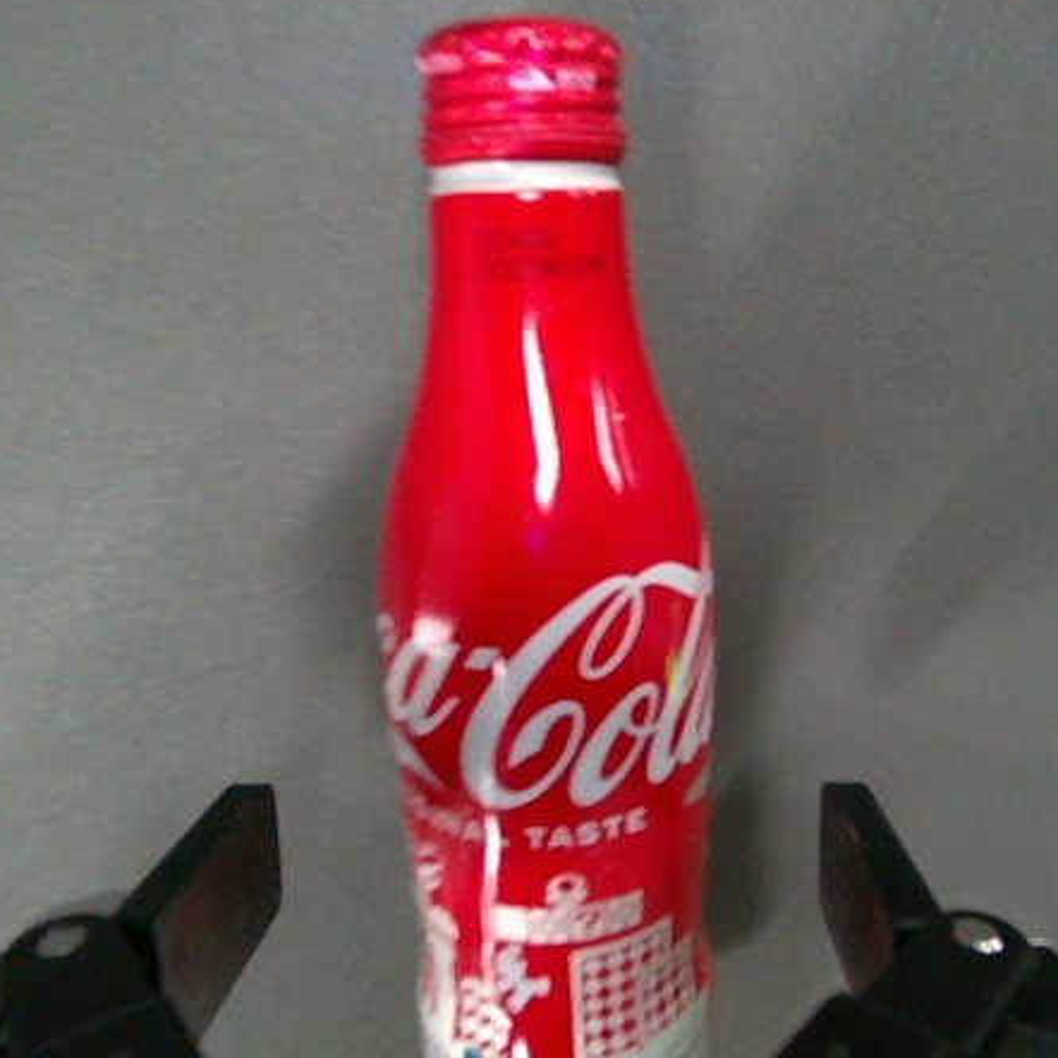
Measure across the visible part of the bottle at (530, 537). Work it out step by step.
True size ≈ 4.3 cm
Edges: (384, 537), (704, 537)
Size in pixels = 704 - 384 = 320 px
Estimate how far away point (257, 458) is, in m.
0.156
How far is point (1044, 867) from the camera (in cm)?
19.3
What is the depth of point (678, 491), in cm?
12.2
